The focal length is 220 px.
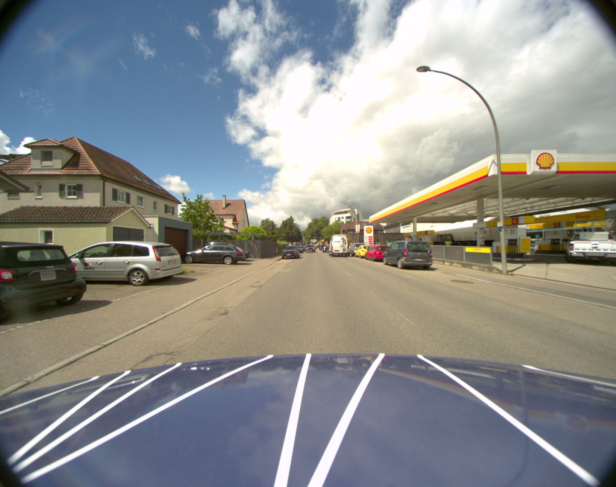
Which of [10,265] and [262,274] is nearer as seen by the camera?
[10,265]

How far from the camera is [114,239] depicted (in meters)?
12.0

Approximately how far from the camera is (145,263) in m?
7.61

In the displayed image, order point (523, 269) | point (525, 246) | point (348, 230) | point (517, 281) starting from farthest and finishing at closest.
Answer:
point (348, 230)
point (525, 246)
point (523, 269)
point (517, 281)

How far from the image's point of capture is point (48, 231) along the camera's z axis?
11290mm

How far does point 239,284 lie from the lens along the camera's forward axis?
31.7 ft

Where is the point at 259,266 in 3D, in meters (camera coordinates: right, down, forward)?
(-3.78, 1.59, 16.32)

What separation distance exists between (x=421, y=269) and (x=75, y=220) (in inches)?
792

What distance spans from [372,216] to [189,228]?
2542 cm

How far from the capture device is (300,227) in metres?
56.4

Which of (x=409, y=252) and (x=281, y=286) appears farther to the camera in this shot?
(x=409, y=252)

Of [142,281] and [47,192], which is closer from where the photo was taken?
[142,281]

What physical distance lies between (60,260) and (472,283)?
13791 millimetres

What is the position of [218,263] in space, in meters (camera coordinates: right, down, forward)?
(-7.23, 1.42, 17.19)

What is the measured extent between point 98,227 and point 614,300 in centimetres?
2085

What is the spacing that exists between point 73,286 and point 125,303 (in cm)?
121

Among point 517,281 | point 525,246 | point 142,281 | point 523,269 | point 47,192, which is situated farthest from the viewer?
point 47,192

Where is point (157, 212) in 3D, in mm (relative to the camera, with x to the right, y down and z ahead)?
(-18255, -4023, 26048)

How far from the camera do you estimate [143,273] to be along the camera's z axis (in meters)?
7.55

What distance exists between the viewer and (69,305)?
5.31 meters

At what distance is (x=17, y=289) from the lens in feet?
13.7

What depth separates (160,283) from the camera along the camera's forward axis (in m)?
8.84

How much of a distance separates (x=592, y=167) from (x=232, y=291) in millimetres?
18715
